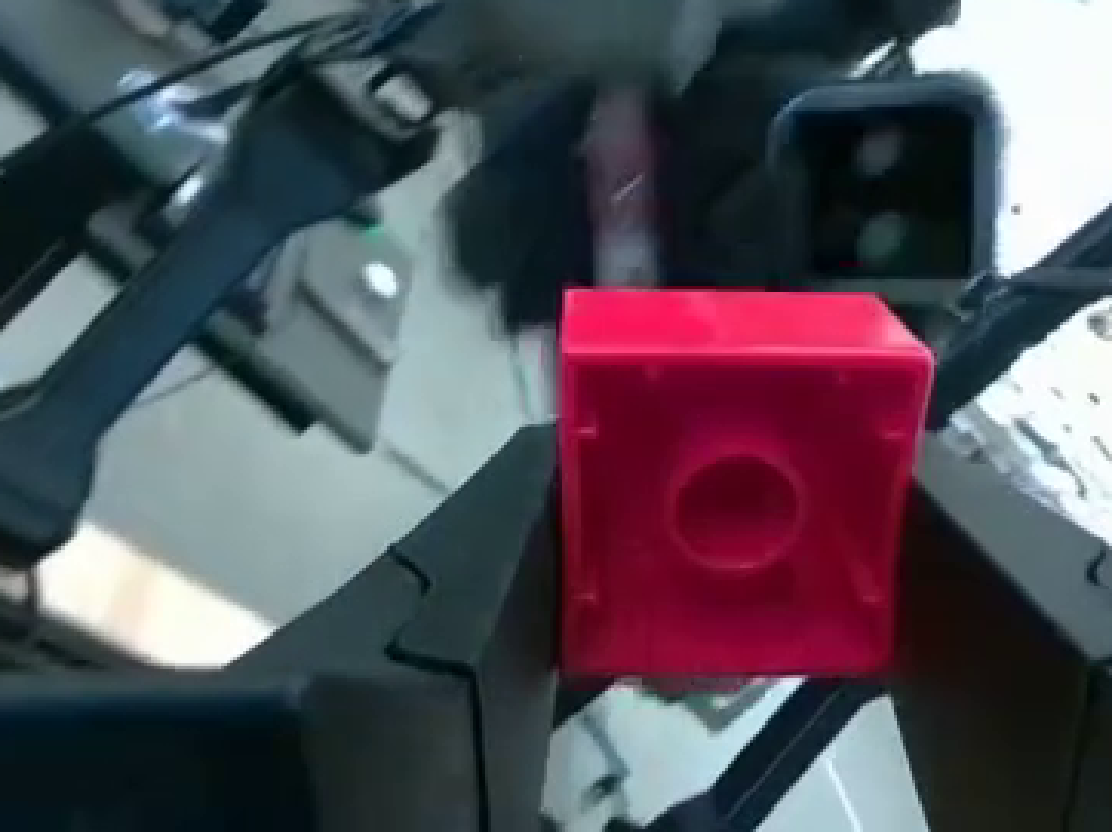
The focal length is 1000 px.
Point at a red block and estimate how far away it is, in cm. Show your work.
Position in the image: (744, 391)
Edges: (560, 483), (907, 483)
Size in the image = 907 - 560 = 347 px
Real size ≈ 3.1 cm
Distance = focal length · real size / size in the image = 1000 · 3.1 / 347 = 8.9 cm
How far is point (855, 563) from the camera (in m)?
0.090
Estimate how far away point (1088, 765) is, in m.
0.060
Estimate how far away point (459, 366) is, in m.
3.905
